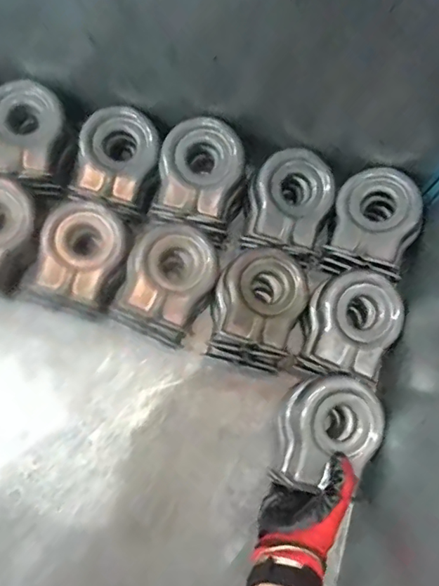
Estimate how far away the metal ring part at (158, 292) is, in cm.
57.5
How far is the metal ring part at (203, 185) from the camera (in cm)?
58.3
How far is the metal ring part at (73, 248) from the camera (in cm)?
59.0
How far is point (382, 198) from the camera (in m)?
0.55
